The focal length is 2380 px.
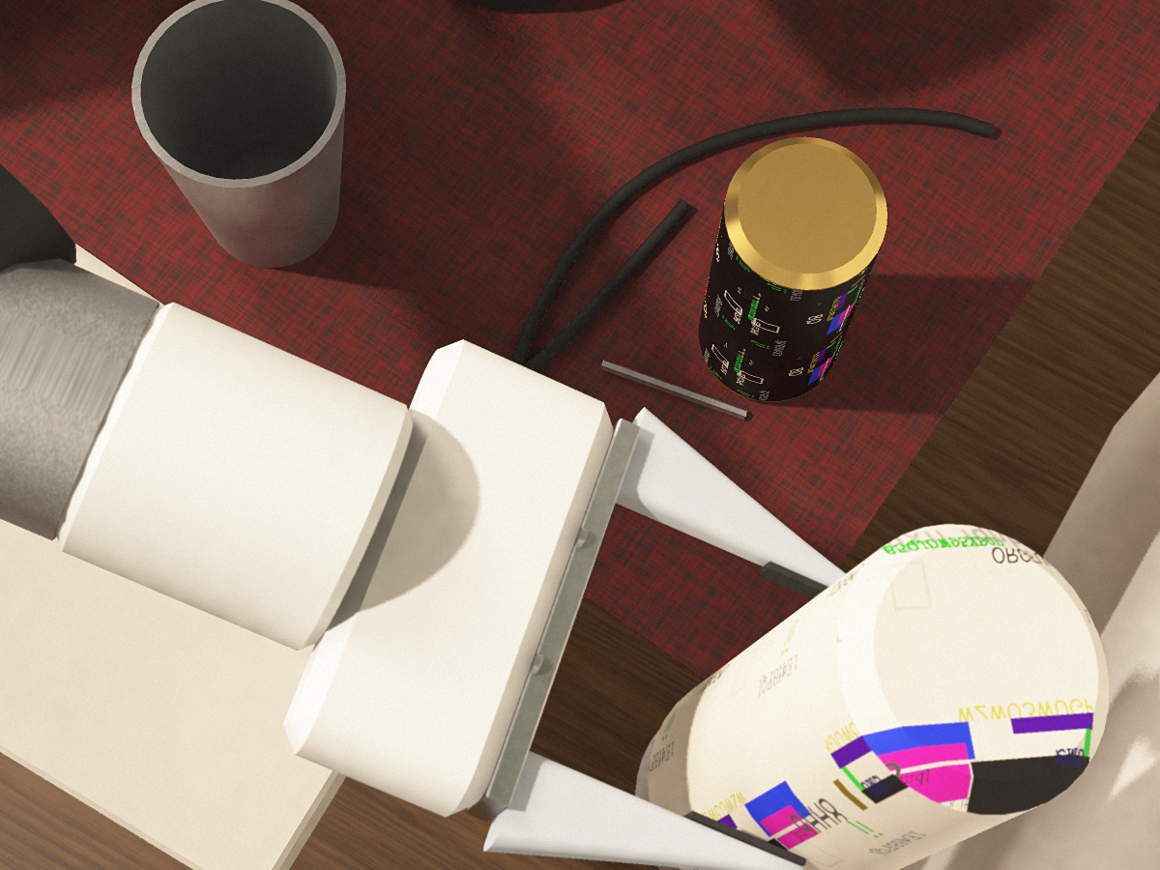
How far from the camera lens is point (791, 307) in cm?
78.4

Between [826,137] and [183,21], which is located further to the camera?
[826,137]

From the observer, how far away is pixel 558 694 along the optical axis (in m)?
1.561

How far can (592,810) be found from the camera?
0.553 m

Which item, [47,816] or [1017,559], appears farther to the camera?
[47,816]

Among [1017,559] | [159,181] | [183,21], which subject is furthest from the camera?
[159,181]

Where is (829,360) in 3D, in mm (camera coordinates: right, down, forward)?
(91, -27, 865)

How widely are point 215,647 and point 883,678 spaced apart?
1.342 feet

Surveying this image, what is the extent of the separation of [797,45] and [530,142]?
0.112 m

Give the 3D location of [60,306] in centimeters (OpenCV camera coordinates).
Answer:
(-11.6, -2.9, 53.2)

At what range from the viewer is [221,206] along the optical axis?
0.822 metres

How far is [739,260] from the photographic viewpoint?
2.535ft

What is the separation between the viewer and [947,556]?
0.523m

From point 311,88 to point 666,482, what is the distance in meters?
0.321

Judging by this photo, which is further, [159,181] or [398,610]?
[159,181]

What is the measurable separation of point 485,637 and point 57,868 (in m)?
1.047

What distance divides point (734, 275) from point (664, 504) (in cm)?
21.5

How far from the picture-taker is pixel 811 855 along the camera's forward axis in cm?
56.4

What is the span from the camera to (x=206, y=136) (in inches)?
34.66

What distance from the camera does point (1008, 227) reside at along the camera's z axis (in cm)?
91.3

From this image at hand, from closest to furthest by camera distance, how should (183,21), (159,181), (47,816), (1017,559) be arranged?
(1017,559) < (183,21) < (159,181) < (47,816)

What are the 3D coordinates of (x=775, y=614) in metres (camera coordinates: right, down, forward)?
(0.071, 0.065, 0.870)

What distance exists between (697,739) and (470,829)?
96.6cm
